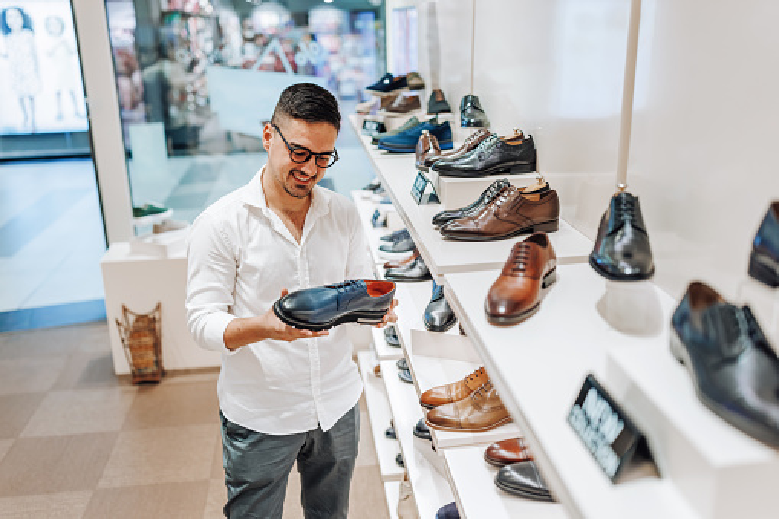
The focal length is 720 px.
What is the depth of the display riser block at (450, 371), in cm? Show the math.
Edge pixels: (410, 355), (522, 435)
Physical span across the view ≈ 37.3 cm
Span in the image = sqrt((522 - 410)^2 + (435 - 355)^2) = 138 px
Distance = focal length * physical span / span in the image = 720 * 37.3 / 138 = 194.6 cm
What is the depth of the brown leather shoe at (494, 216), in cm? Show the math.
Edge pixels: (439, 229), (559, 211)
Physical span across the view ≈ 26.1 cm
Span in the image = sqrt((559 - 439)^2 + (229 - 211)^2) = 121 px
Distance = focal length * physical span / span in the image = 720 * 26.1 / 121 = 155.3 cm
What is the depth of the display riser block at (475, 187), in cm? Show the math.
Edge pixels: (428, 174), (539, 175)
Physical span across the view ≈ 28.0 cm
Span in the image = sqrt((539 - 428)^2 + (175 - 174)^2) = 111 px
Distance = focal length * physical span / span in the image = 720 * 28.0 / 111 = 181.6 cm
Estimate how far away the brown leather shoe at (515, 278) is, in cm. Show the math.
Edge pixels: (545, 233), (495, 325)
Physical span across the view ≈ 17.7 cm
Span in the image = sqrt((545 - 495)^2 + (325 - 233)^2) = 105 px
Distance = focal length * physical span / span in the image = 720 * 17.7 / 105 = 121.4 cm
